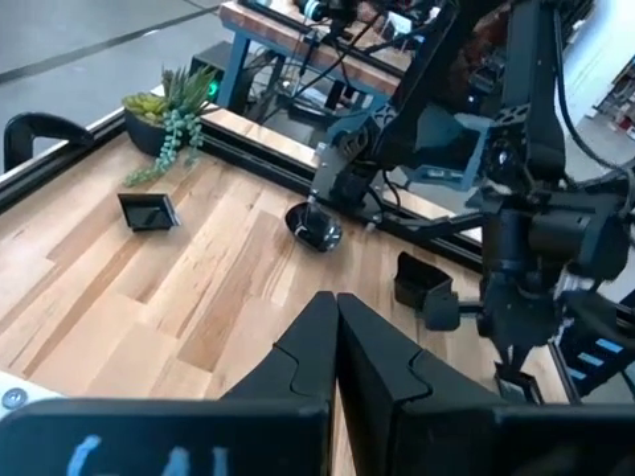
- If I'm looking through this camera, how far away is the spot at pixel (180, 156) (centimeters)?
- approx. 66.1 cm
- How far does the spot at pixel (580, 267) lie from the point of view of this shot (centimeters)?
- approx. 39.0 cm
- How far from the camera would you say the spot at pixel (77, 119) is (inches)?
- approx. 85.5 in
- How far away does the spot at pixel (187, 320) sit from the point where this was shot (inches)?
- approx. 17.2 in
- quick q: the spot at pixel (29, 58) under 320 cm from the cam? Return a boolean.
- true
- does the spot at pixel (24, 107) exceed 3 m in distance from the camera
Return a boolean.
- false
